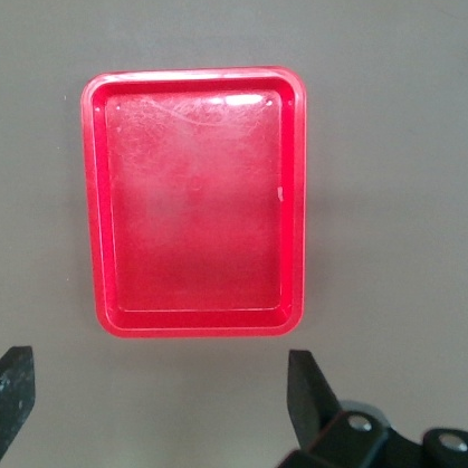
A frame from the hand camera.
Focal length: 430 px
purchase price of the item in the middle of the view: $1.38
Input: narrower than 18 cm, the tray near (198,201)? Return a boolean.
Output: false
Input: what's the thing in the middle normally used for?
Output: holding or carrying small items
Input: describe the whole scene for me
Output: An empty, shiny red tray with rounded corners lies on a plain grey surface. Black gripper fingers poke in at the bottom left and bottom right, and the right one has visible screws.
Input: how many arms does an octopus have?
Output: An octopus has eight arms.
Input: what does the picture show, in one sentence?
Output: A view down onto an empty red tray on a grey surface, with parts of a black gripper at the bottom edge.
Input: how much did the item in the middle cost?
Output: It cost $1.38.
